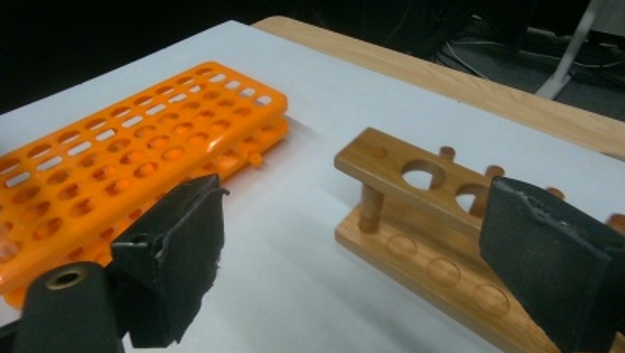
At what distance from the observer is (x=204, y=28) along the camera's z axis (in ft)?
4.388

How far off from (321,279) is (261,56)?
0.340 m

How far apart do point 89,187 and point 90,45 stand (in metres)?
1.080

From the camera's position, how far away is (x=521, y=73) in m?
1.559

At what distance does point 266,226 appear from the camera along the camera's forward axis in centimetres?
26.3

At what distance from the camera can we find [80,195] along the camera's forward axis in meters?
0.231

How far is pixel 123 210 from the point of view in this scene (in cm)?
22.6

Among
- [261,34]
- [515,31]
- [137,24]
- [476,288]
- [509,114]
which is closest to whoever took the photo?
[476,288]

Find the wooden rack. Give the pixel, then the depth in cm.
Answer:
(405, 201), 17.0 cm

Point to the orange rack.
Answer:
(122, 154)

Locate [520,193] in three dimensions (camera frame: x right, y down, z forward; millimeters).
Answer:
(49, 4, 78)

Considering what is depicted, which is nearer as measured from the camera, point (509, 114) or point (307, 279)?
point (307, 279)

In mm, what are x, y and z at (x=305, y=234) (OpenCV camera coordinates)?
(-5, 43, 255)

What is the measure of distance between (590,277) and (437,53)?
6.230 ft

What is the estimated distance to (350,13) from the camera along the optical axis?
144.7cm

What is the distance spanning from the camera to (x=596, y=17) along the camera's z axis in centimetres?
124.4

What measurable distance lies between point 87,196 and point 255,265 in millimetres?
122

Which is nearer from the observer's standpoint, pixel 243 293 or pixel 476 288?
pixel 476 288

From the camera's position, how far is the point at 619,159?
12.38 inches
